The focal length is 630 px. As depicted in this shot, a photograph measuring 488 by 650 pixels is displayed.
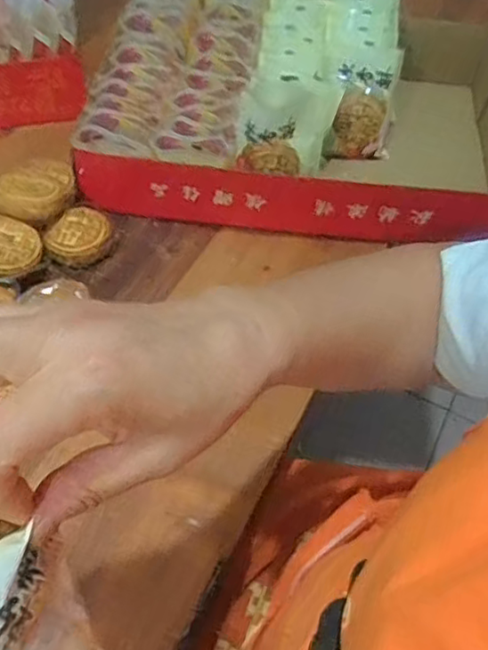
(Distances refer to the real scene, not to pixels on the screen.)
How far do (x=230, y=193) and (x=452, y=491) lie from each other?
43.8cm

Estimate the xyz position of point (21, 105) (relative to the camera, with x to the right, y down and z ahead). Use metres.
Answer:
(-0.262, -0.260, 0.744)

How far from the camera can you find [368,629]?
26.1cm

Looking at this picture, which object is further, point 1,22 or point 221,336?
point 1,22

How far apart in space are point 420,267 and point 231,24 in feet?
1.558

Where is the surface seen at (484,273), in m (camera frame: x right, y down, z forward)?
(0.134, -0.029, 0.348)

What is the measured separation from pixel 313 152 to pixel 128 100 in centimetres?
20.6

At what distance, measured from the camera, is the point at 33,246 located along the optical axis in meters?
0.615

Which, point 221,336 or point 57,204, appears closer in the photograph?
point 221,336

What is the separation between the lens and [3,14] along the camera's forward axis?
728 mm

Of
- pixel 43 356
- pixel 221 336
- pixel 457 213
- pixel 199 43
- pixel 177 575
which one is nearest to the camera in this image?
pixel 43 356

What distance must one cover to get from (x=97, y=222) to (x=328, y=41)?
326 mm

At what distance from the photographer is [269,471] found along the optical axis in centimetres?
53.5

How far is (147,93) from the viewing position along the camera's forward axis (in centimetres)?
67.3

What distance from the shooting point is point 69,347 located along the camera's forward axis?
8.80 inches

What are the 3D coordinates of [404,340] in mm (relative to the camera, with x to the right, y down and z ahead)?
(94, 9, 365)

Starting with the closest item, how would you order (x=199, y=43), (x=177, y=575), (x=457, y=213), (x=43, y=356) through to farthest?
(x=43, y=356), (x=177, y=575), (x=457, y=213), (x=199, y=43)

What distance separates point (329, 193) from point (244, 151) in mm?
94

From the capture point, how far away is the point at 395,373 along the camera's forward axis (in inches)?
14.95

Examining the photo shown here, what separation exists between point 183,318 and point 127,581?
0.299 meters

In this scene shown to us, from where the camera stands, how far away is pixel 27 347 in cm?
22.2

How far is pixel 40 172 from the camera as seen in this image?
26.38 inches
